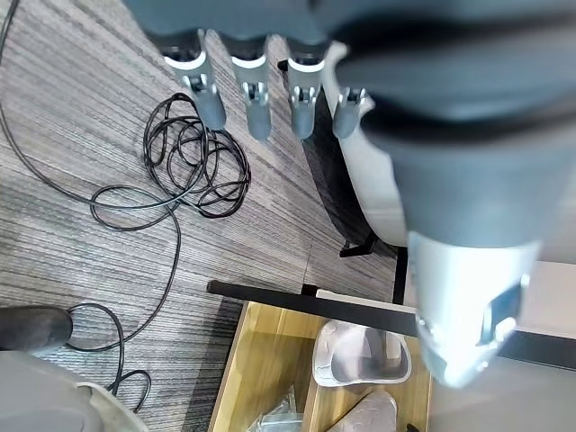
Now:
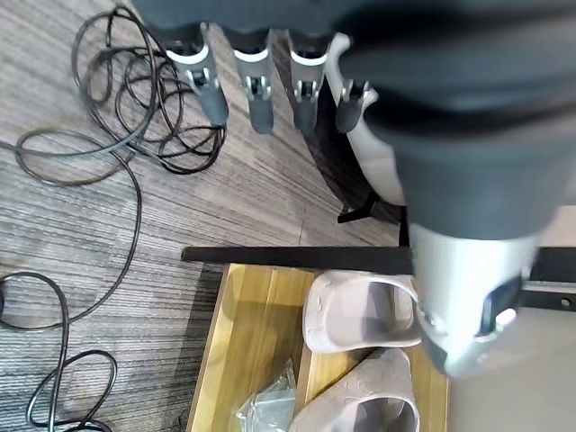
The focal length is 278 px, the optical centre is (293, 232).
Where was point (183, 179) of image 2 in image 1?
[213, 222]
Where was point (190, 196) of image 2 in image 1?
[218, 236]
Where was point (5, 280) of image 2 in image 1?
[74, 309]
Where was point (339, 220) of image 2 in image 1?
[341, 255]
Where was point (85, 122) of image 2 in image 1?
[143, 179]
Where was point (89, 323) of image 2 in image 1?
[131, 345]
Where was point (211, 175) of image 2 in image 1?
[236, 217]
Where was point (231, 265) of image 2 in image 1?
[250, 303]
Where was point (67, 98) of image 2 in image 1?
[132, 160]
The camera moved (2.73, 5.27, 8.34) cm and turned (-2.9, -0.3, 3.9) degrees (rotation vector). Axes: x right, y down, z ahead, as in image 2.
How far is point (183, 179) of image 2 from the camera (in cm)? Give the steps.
Match in image 1: (213, 222)
Lens distortion: small
With the camera's turn undone = (213, 222) rotated by (2.9, 0.3, -3.9) degrees = (213, 213)
Shift in y = 213 - 179 = 34 px
Pixels from centre = 213 - 232 = -19 px
Depth = (focal length * move down - pixels from centre * move ahead) / shift = (278 * 5.27 - (-19) * 8.34) / 34 = (1465.06 - (-158.46)) / 34 = 1623.52 / 34 = 47.8 cm
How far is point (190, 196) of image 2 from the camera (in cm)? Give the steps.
Match in image 1: (218, 236)
Lens distortion: small
With the camera's turn undone = (218, 236) rotated by (2.9, 0.3, -3.9) degrees = (220, 227)
Shift in y = 227 - 196 = 31 px
Pixels from centre = 227 - 232 = -5 px
Depth = (focal length * move down - pixels from centre * move ahead) / shift = (278 * 5.27 - (-5) * 8.34) / 31 = (1465.06 - (-41.7)) / 31 = 1506.76 / 31 = 48.6 cm
